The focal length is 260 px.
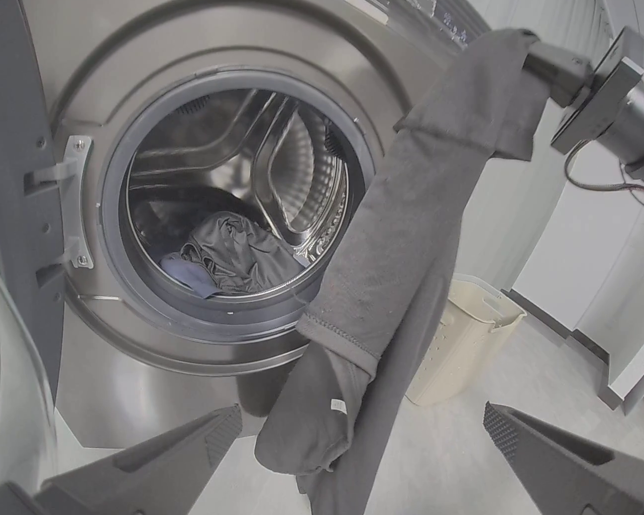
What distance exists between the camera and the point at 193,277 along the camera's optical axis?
0.370m

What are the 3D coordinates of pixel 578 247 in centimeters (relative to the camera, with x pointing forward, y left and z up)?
(155.7, -215.1, 13.0)

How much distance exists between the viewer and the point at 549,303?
1.751 m

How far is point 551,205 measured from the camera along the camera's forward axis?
1681 millimetres

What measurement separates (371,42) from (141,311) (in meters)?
0.391

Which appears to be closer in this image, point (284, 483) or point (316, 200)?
point (284, 483)

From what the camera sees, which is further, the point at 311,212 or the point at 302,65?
the point at 311,212

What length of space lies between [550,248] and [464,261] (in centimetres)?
117.7

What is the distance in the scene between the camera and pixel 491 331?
580mm

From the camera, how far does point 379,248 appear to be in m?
0.154

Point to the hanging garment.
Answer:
(318, 415)

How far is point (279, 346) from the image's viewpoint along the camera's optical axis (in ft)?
1.291

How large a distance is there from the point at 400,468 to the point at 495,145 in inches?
26.52

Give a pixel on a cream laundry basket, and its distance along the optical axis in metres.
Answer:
(462,336), 0.557 metres

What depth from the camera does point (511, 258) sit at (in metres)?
1.771

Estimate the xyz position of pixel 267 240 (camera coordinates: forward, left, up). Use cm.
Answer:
(52.9, 11.1, 3.5)

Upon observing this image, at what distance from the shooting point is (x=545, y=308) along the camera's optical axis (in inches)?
70.21

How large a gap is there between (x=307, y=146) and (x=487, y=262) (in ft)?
5.289

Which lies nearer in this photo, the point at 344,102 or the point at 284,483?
the point at 344,102

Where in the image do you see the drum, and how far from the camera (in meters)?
[229, 196], 0.534 meters
